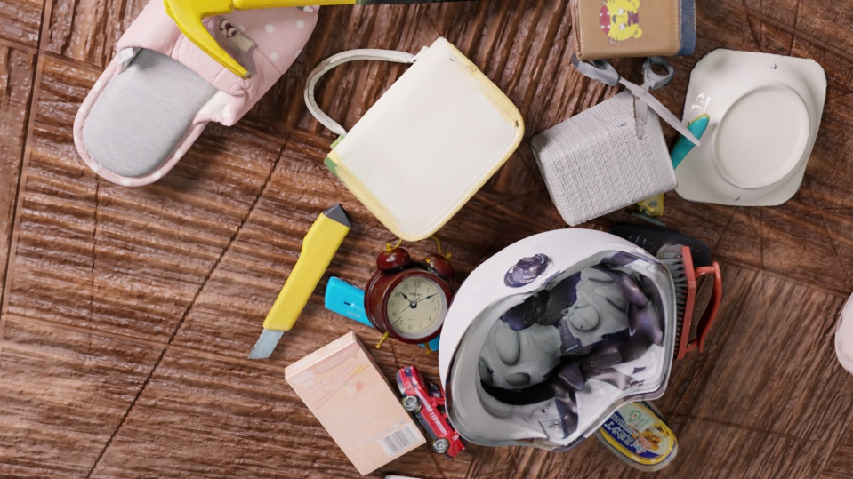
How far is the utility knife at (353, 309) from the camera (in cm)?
86.1
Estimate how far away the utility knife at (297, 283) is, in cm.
81.7
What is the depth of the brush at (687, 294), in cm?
91.1
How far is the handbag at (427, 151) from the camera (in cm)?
75.8
